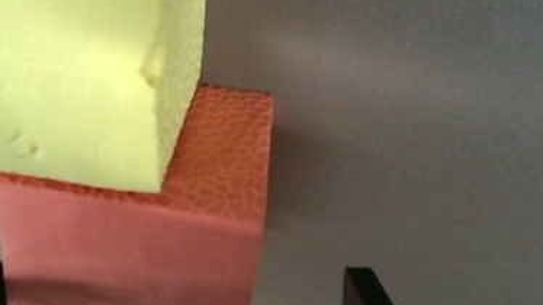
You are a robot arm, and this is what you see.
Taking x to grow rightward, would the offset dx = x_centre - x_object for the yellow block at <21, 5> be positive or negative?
positive
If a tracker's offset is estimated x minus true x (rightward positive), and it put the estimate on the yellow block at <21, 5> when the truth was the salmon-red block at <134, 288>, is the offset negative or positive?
negative
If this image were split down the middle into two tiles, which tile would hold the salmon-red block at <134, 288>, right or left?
left
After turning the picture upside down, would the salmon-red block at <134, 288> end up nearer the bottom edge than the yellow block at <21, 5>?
no
